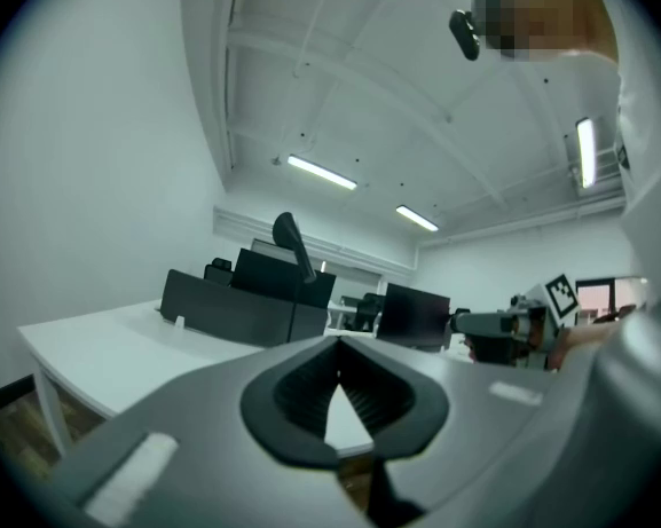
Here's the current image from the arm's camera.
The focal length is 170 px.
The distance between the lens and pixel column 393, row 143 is 2.4 m.
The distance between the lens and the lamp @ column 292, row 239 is 0.6 m.
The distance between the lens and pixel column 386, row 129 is 2.2 m.
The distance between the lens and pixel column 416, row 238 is 5.2 m.
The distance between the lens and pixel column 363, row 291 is 4.8 m.
